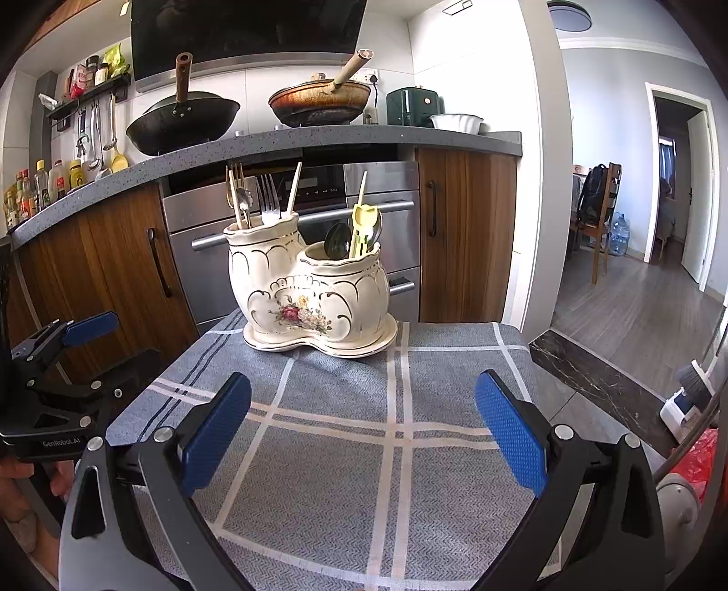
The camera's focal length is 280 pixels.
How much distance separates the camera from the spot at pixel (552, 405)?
73.3 cm
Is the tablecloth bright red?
No, it's grey with pale stripes.
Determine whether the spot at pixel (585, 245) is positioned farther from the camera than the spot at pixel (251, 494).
Yep
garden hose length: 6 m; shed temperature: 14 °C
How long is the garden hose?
6 m.
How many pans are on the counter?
Two pans.
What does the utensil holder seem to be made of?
Glazed ceramic.
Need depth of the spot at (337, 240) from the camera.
29.7 cm
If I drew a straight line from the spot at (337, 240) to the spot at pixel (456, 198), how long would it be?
56.2 cm
